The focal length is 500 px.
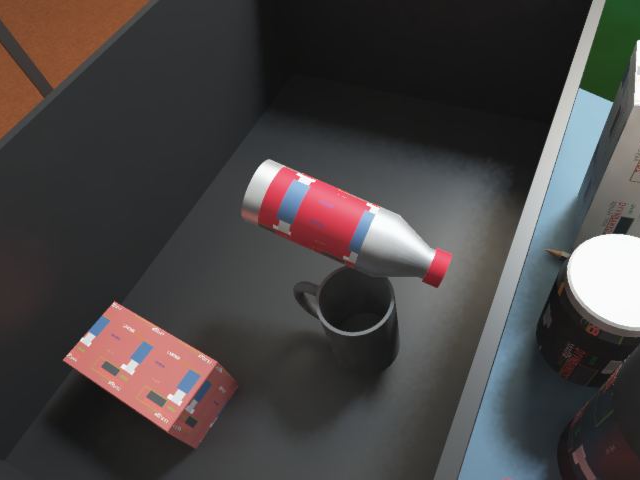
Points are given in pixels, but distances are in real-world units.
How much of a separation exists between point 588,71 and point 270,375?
673 mm

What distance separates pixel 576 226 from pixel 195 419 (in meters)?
0.42

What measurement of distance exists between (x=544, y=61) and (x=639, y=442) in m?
0.43

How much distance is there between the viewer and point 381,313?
1.626 ft

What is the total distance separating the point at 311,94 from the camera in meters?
0.72

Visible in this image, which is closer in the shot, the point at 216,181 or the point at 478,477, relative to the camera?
the point at 478,477

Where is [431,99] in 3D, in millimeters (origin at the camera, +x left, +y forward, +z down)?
(-150, 667, -189)

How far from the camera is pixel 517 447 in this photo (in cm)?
41.8

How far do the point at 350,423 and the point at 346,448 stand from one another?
0.070 ft

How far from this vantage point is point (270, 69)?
27.41 inches

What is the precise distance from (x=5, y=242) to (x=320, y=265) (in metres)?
0.29

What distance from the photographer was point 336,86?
2.356ft

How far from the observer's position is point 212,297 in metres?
0.56

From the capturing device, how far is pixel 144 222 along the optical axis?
568 millimetres

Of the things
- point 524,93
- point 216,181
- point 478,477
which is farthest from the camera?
point 216,181

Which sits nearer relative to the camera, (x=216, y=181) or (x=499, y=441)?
(x=499, y=441)

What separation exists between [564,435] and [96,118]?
491 mm

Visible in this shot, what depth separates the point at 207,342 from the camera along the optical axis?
52.6cm

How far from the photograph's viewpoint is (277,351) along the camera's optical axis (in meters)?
0.51

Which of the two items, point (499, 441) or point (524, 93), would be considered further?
point (524, 93)

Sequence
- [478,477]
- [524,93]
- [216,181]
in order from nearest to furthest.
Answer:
[478,477] < [524,93] < [216,181]

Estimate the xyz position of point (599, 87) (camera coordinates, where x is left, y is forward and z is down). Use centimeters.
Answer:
(-44.3, 76.7, -24.2)

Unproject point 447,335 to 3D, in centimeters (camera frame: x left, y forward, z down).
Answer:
(-12.4, 48.2, 9.3)
